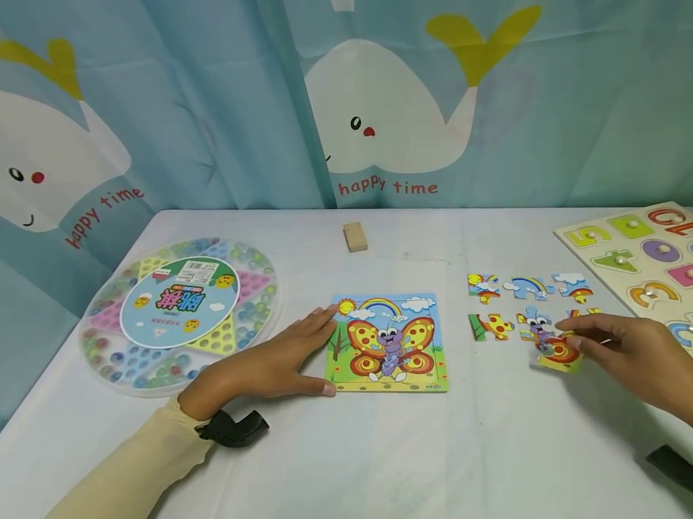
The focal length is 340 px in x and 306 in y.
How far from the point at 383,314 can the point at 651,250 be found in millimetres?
414

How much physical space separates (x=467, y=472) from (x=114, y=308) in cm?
51.6

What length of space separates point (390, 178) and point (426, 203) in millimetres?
88

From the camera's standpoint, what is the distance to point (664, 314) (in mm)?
428

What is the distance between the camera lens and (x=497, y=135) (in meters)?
0.476

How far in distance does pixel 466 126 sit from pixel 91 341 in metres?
0.607

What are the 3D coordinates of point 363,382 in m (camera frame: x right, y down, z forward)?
(0.021, 0.165, 0.412)

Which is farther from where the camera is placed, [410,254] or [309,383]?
[410,254]

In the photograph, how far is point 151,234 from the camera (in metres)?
0.632

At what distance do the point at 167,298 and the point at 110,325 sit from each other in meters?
0.085

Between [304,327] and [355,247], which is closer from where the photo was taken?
[304,327]

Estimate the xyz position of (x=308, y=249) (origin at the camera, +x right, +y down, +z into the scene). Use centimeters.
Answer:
(-6.3, -1.9, 56.9)

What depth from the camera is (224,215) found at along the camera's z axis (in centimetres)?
63.8

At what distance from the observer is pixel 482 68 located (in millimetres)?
396

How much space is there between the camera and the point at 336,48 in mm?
403

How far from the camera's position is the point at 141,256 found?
59.0 centimetres

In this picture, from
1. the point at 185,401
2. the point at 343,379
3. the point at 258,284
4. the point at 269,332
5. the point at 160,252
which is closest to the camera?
the point at 185,401

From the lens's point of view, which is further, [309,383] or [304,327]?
[304,327]

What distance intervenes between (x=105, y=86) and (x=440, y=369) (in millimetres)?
612

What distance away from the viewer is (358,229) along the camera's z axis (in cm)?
57.3

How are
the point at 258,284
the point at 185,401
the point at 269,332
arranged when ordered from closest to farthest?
the point at 185,401 → the point at 269,332 → the point at 258,284

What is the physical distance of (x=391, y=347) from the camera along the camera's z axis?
0.439 m

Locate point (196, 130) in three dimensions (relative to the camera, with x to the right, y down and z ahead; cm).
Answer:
(-23.0, -22.0, 53.3)
